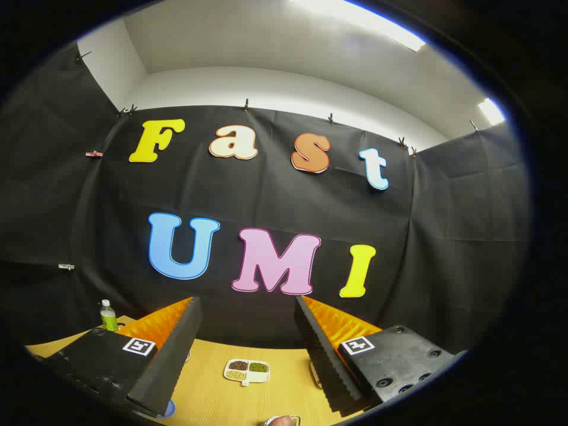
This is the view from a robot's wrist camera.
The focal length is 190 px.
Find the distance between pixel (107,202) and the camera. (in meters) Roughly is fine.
Its depth is about 0.69 m.
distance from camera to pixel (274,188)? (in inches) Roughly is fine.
It's about 33 in away.
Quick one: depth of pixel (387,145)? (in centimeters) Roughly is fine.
Looks like 102 cm.
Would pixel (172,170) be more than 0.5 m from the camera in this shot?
Yes.
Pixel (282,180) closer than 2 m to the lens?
Yes.
